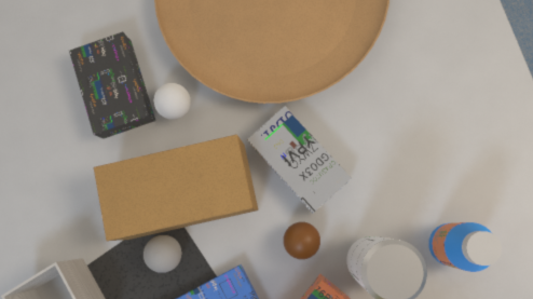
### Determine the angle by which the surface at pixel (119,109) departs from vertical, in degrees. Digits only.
90

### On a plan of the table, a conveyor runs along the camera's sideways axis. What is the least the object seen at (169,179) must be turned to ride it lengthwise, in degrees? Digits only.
12

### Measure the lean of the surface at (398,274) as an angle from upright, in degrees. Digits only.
90

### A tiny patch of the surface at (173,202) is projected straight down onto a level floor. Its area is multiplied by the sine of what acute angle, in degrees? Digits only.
90

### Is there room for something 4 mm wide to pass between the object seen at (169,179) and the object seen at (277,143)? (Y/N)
Y

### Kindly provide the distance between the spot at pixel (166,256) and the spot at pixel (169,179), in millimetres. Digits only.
81

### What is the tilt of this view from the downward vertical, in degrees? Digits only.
11

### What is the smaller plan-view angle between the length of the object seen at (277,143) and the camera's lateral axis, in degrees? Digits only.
48

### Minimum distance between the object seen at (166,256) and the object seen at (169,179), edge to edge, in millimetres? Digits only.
4

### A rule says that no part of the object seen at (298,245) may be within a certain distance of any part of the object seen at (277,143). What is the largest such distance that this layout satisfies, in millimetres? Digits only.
11

